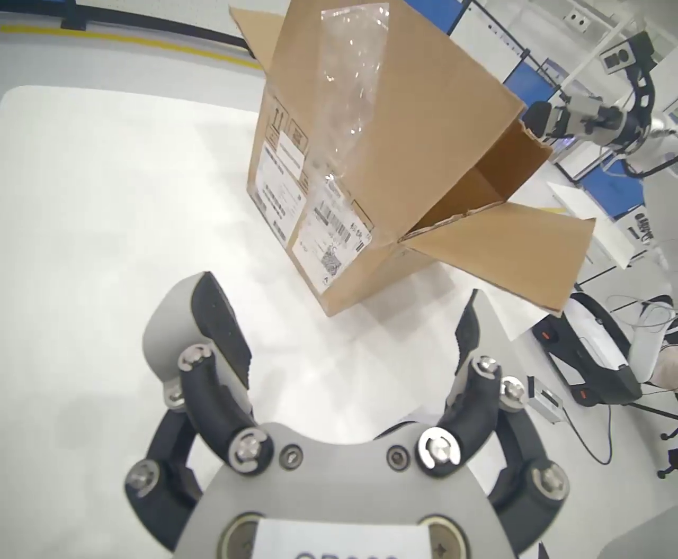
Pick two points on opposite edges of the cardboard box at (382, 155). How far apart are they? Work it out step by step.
Actual size ≈ 39.2 cm
Edges: (251, 158), (550, 153)
Apparent size = √((550 − 251)² + (158 − 153)²) = 299 px
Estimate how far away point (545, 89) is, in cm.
363.8
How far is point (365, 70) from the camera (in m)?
0.187
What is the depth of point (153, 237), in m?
0.288
